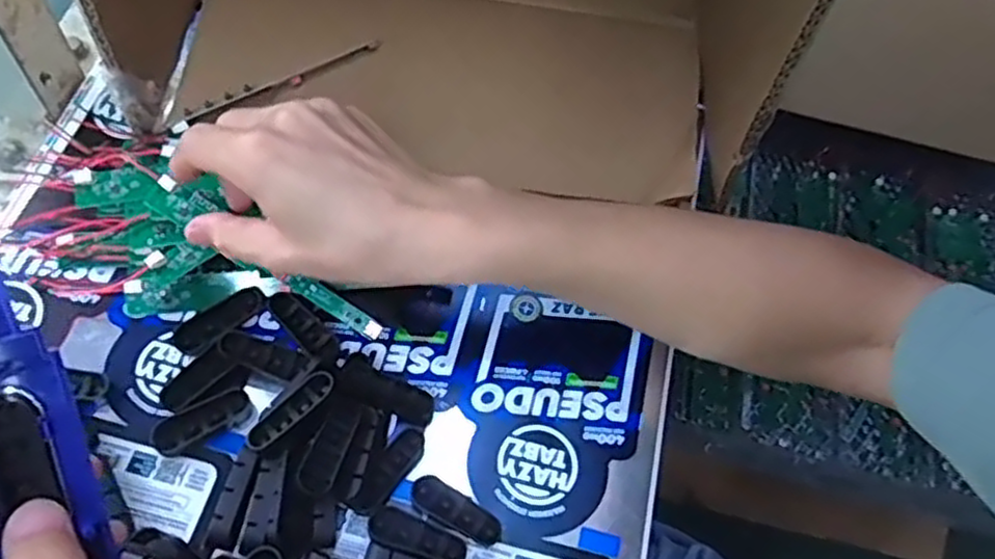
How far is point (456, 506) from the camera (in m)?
0.355
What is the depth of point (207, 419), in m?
0.363
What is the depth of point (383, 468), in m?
0.359
